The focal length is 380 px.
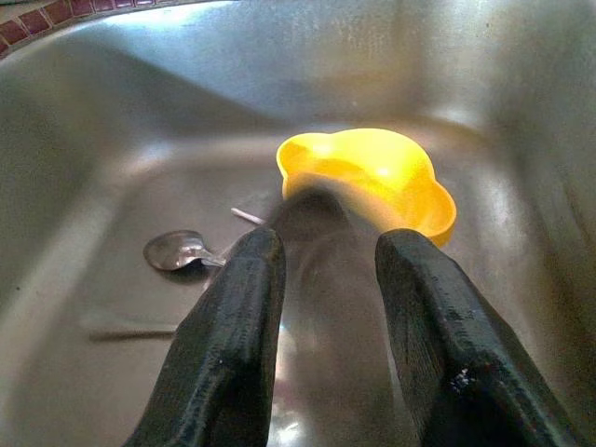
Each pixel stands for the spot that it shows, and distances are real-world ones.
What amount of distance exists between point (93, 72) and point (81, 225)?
13.3 cm

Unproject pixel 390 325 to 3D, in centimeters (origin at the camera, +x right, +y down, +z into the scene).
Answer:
(2.3, 2.6, 9.0)

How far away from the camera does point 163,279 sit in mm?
300

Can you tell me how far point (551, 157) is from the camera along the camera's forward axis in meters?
0.22

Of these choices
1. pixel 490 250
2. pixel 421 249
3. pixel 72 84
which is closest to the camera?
pixel 421 249

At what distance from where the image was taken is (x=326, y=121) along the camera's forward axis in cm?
33.2

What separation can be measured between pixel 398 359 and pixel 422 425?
1.6 cm

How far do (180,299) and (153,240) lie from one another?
0.07 metres

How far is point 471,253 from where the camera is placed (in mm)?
254

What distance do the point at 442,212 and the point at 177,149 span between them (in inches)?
9.95

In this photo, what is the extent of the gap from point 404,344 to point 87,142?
350 millimetres

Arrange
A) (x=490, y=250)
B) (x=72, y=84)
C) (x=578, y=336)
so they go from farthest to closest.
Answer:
(x=72, y=84) > (x=490, y=250) > (x=578, y=336)

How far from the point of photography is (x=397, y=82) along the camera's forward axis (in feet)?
0.95

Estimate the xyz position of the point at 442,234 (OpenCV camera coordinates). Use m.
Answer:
(0.092, 0.009, 0.234)

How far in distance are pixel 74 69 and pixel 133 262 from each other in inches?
6.55

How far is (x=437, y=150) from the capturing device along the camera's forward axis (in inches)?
11.70

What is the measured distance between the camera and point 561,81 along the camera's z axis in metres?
0.21

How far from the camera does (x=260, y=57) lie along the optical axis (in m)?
0.29

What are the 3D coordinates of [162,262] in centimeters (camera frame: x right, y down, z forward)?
(-11.1, 3.5, 30.8)

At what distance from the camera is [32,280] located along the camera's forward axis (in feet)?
0.96

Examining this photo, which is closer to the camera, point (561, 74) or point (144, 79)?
point (561, 74)

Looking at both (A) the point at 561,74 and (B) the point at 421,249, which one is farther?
(A) the point at 561,74
